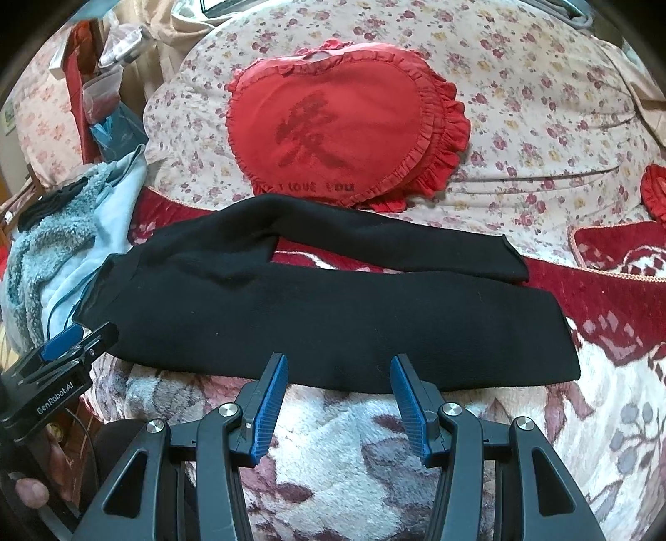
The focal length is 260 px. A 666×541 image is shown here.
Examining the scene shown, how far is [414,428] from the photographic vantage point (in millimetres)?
79

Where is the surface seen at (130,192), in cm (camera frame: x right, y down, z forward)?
(-45.6, -23.0, 40.6)

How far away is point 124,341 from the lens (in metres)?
0.217

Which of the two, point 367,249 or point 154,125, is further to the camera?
point 154,125

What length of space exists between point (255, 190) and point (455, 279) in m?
0.428

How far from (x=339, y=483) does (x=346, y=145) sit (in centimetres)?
39.7

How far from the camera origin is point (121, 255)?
1.162 ft

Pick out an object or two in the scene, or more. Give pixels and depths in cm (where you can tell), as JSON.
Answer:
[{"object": "red heart-shaped cushion", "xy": [345, 129], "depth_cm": 31.6}, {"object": "floral quilt", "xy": [541, 104]}, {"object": "red patterned blanket", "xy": [603, 308]}]

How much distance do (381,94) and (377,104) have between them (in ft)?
0.057

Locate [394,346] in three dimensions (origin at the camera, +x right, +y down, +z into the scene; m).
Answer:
(0.046, 0.039, 0.189)

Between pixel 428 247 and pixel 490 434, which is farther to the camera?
pixel 428 247

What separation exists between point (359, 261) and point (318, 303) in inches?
2.96

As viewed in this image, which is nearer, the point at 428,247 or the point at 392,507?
the point at 392,507

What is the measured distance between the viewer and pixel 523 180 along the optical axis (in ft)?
1.080

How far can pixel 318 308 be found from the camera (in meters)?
0.219

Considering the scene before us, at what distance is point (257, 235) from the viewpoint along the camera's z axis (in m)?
0.296

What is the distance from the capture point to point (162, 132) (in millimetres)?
562

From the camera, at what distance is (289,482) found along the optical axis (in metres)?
0.149
